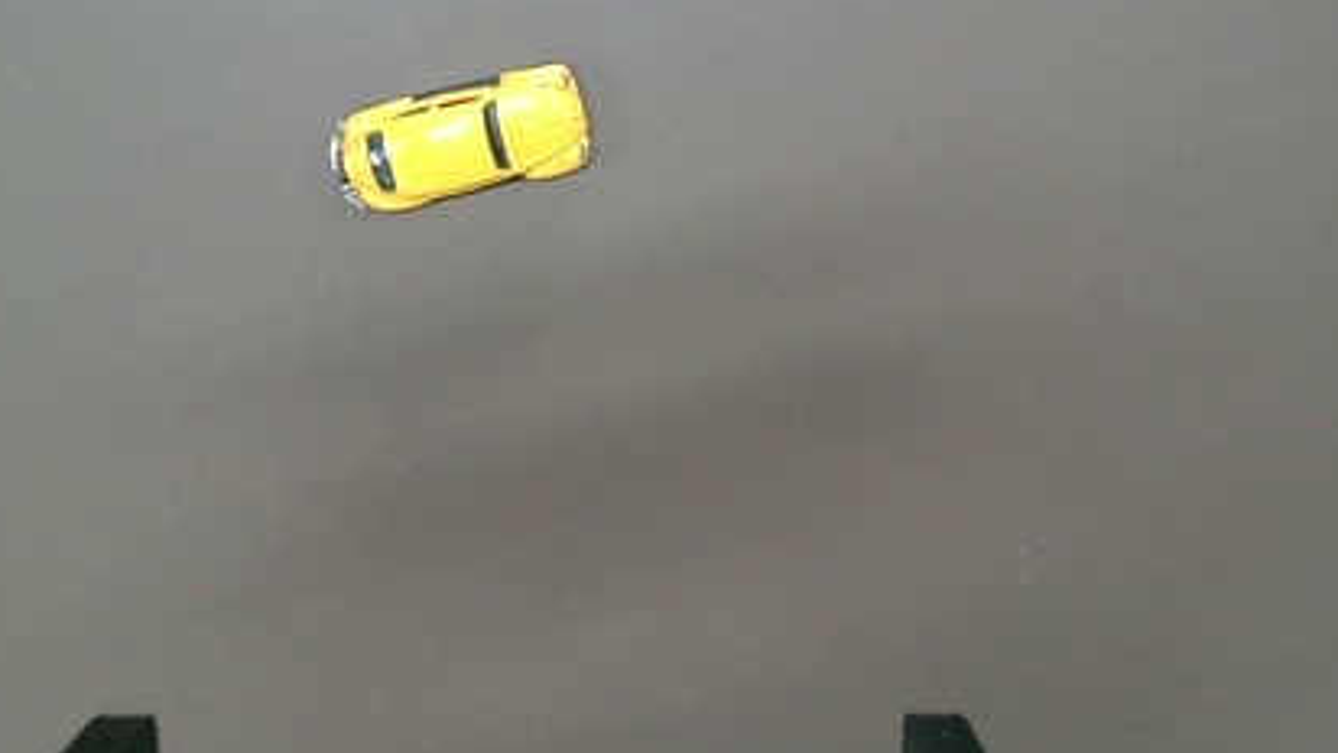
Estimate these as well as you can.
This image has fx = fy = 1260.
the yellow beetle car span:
11cm
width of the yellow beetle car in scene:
5cm
